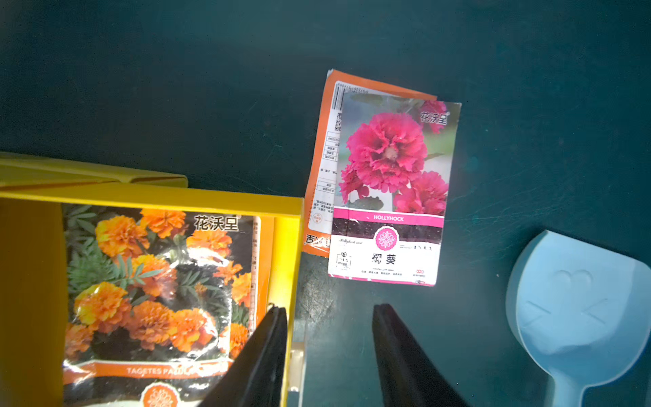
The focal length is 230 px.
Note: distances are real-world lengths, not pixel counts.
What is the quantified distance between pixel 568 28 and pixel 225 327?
1.310 ft

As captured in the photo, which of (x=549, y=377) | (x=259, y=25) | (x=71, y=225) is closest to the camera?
(x=71, y=225)

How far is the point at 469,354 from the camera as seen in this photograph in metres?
0.256

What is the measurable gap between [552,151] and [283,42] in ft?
0.967

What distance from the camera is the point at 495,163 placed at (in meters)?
0.238

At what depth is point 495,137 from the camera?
235 mm

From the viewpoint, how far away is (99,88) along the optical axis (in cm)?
22.1

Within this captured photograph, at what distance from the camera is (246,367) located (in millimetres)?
62

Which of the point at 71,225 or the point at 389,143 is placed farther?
the point at 389,143

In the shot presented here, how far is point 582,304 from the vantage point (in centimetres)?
25.2

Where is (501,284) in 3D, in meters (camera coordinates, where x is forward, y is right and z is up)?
(0.250, 0.194, -0.092)

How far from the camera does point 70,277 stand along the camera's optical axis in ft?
0.461

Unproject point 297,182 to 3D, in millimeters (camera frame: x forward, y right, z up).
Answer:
(234, -28, 11)

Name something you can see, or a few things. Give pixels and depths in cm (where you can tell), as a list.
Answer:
- magenta-flower seed bag (387, 183): 23.2 cm
- light blue dustpan (580, 299): 25.1 cm
- drawer (292, 243)
- orange-flower seed bag (155, 282): 14.5 cm

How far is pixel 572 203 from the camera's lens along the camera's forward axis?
0.244 meters

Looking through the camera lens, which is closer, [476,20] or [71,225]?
[71,225]

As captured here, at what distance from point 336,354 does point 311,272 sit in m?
0.092

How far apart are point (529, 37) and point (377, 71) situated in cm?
15.7
